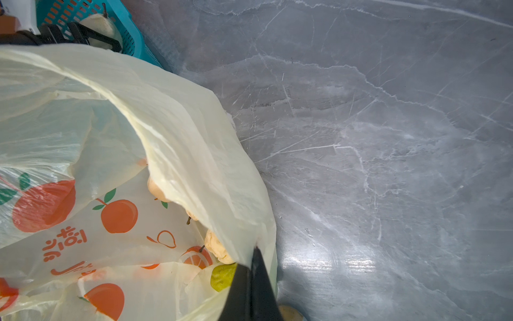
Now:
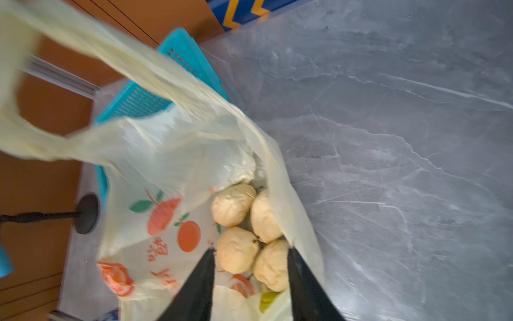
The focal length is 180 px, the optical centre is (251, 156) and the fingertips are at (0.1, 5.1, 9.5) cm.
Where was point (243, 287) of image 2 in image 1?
[201, 258]
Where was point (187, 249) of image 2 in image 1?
[120, 230]
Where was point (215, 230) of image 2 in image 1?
[160, 205]
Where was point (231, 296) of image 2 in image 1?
[184, 271]
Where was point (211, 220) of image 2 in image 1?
[150, 195]
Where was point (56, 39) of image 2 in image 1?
out of view
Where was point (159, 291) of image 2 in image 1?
[68, 288]
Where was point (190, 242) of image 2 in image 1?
[122, 222]
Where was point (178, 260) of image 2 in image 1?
[105, 244]
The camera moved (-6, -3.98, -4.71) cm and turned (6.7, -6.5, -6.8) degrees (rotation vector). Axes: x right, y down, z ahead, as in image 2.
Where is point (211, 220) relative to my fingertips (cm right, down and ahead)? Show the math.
Same point in image 1: (150, 195)
Lens distortion: small
Corrected for the turn = (150, 195) rotated by (-6.7, 6.5, 6.8) degrees = (168, 204)
Parallax in x = 168 - 211 = -43 px
Pixels from centre = 168 - 251 = -83 px
Depth = (focal length * move right - pixels from centre * move ahead) / parallax = (180 * (-6) - (-83) * (-4.71)) / (-43) = (-1080 - 390.93) / (-43) = -1470.93 / (-43) = 34.2 cm
Right of the camera ≈ -7.6 cm
Down from the camera ≈ 11.2 cm
Offset = (right, down, depth) - fingertips = (-7.6, 11.2, 34.2) - (0.1, 5.1, 9.5) = (-7.7, 6.1, 24.7) cm
Between the fingers? no
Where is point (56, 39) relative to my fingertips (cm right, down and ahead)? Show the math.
Same point in image 1: out of view, so can't triangulate
Depth ≈ 10.0 cm
Right of the camera ≈ -10.9 cm
Down from the camera ≈ -6.1 cm
Offset = (right, down, depth) - fingertips = (-10.9, -6.1, 10.0) - (0.1, 5.1, 9.5) = (-11.0, -11.2, 0.5) cm
Between the fingers? no
